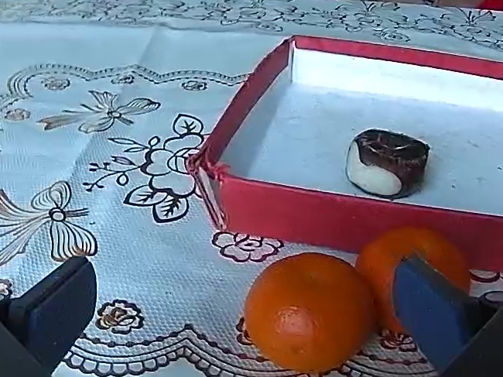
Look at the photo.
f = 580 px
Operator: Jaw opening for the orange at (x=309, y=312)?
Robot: 4.2 centimeters
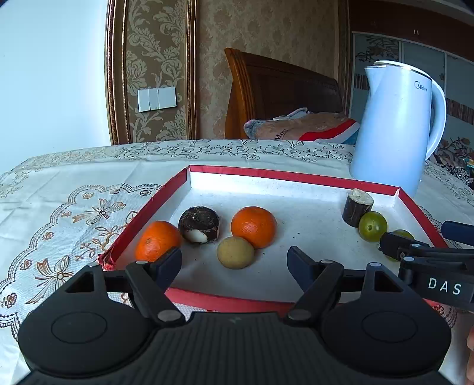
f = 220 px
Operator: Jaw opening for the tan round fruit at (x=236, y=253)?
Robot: 3.2 centimeters
